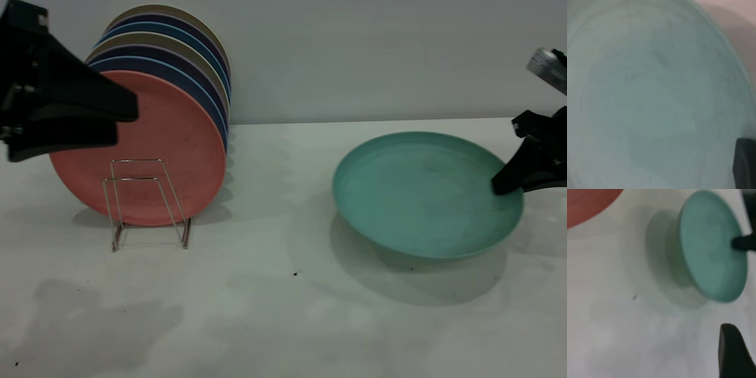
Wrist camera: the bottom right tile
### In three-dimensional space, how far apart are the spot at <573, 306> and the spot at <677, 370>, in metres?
It's about 0.195 m.

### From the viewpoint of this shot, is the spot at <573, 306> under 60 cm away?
Yes

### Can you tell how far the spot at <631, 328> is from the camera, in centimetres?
The camera is 34.9 cm from the spot at <631, 328>.

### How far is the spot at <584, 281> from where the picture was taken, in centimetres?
The depth is 31.9 cm.

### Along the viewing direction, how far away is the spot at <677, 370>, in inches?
The camera is 15.3 in from the spot at <677, 370>.

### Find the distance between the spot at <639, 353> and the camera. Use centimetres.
Maybe 34.7 cm.

